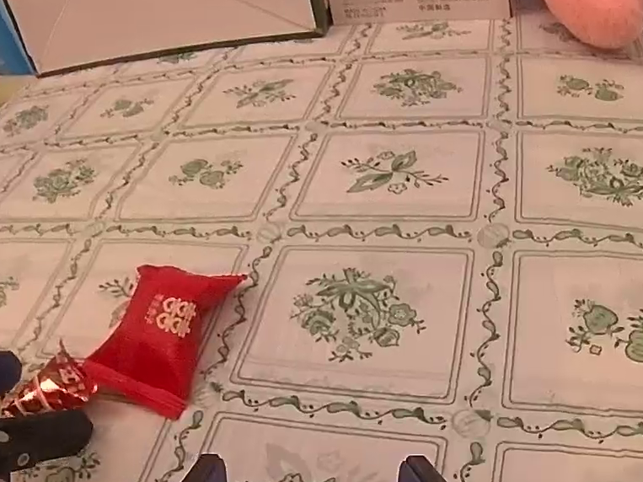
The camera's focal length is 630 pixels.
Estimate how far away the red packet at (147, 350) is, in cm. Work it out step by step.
Real size: about 5.5 cm
Edges: (126, 396), (184, 271)
Size in pixels = sqrt((184 - 126)^2 + (396 - 271)^2) = 138 px
Distance = focal length * real size / size in pixels = 630 * 5.5 / 138 = 25.1 cm
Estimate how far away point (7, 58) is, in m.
1.175
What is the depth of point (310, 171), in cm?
31.2
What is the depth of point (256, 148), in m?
0.338
